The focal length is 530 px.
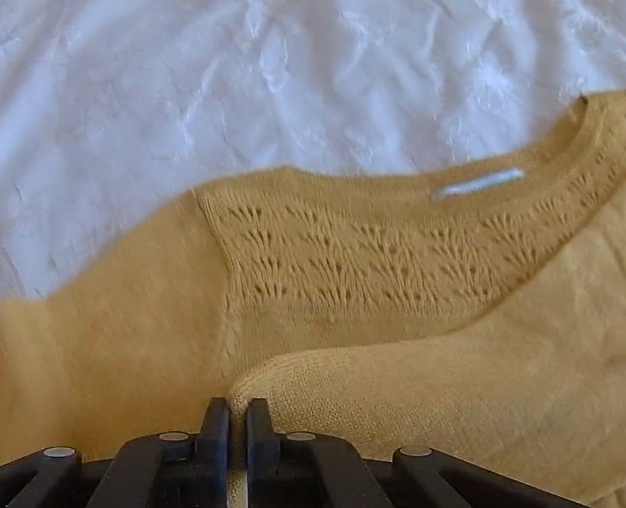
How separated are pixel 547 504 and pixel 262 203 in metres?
0.21

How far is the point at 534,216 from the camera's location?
0.26 metres

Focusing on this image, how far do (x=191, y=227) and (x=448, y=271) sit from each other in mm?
126

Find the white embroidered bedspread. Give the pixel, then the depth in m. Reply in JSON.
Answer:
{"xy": [174, 33], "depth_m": 0.377}

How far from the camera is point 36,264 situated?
0.25 metres

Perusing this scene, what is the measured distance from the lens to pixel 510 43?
0.35m

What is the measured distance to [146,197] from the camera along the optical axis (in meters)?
0.28

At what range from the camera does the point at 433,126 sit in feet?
0.98

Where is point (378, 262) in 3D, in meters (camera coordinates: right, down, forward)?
(0.031, 0.004, 0.245)

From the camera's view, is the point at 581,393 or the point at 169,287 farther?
the point at 169,287

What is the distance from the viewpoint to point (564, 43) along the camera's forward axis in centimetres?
35.0

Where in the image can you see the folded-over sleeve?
(302,377)

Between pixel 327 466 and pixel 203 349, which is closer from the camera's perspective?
pixel 327 466

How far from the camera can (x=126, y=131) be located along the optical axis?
0.31 metres

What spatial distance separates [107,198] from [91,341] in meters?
0.09

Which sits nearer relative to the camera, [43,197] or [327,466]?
[327,466]

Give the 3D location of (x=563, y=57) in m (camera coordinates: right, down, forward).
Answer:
(0.190, -0.147, 0.339)

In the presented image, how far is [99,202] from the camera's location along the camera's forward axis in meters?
0.28

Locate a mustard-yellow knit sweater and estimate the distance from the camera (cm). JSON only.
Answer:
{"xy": [385, 272], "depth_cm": 24.1}

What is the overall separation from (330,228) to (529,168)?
122 millimetres
